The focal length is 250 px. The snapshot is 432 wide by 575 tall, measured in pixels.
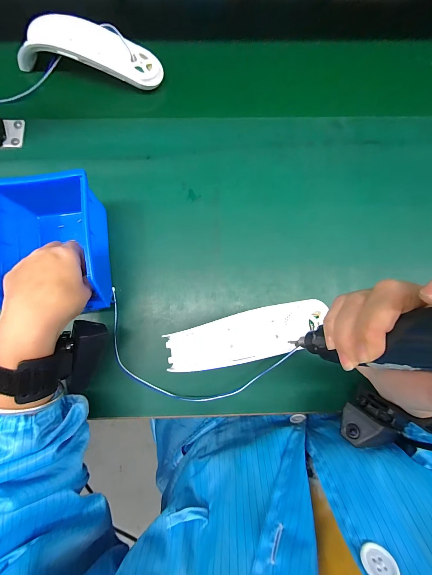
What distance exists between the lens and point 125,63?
1.067 ft

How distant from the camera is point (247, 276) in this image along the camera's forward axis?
0.315 metres

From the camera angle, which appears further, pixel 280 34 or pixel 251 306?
pixel 280 34

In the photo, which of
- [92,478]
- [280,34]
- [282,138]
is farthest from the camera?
[280,34]

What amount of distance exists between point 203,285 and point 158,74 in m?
0.301

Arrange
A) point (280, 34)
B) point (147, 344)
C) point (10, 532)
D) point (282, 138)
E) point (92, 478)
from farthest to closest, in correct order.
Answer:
point (280, 34) > point (92, 478) > point (282, 138) > point (147, 344) > point (10, 532)

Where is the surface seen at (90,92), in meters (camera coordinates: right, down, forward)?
(-0.191, -0.296, 0.375)

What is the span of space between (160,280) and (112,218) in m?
0.103

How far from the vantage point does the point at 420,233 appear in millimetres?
349

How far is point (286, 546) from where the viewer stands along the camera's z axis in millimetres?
166

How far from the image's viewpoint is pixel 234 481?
0.216m

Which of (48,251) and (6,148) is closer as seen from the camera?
(48,251)

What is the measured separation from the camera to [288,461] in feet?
0.736

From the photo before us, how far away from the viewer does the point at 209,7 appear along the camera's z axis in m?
0.929

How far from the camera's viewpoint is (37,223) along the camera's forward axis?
0.300 m

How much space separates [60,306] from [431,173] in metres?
0.485

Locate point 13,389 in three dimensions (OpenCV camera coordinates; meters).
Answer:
(-0.156, 0.079, 0.191)

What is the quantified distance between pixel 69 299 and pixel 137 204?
16.2cm

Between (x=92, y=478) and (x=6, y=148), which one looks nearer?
(x=6, y=148)

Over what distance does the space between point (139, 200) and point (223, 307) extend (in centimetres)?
17.9

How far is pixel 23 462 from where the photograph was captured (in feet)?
0.622

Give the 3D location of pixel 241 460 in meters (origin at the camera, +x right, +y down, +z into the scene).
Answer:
(0.024, 0.162, 0.232)

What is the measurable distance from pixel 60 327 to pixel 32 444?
0.298 ft
